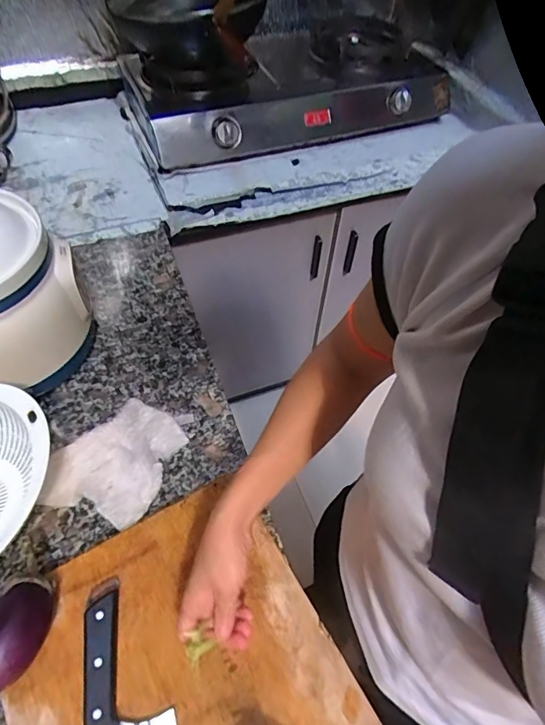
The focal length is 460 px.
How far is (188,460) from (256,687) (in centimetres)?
25.8

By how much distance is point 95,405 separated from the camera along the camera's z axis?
645mm

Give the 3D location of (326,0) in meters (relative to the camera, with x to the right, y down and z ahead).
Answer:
(0.136, -0.917, 1.165)

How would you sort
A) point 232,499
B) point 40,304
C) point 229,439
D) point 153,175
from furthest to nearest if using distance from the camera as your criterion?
point 153,175
point 229,439
point 40,304
point 232,499

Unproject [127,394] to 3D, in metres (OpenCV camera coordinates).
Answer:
(-0.205, 0.045, 0.659)

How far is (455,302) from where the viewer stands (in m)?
0.246

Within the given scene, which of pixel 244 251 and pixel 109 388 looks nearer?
pixel 109 388

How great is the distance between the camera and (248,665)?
46.4cm

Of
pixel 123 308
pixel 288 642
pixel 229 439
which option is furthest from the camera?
pixel 123 308

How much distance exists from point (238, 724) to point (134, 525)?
22.3 cm

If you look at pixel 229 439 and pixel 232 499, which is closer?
pixel 232 499

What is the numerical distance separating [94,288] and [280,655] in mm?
595

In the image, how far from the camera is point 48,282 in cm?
56.2

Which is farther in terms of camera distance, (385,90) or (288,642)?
(385,90)

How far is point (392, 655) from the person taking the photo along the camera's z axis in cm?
39.4

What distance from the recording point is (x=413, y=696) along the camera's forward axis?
0.382 meters

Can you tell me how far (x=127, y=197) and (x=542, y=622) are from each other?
0.949m

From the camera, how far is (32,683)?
17.61 inches

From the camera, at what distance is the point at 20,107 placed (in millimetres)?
1082

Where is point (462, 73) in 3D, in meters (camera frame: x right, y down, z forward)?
(0.438, -0.666, 1.066)

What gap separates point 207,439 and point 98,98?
981 mm

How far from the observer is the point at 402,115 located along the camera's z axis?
1.028 meters

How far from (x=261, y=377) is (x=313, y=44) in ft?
2.922
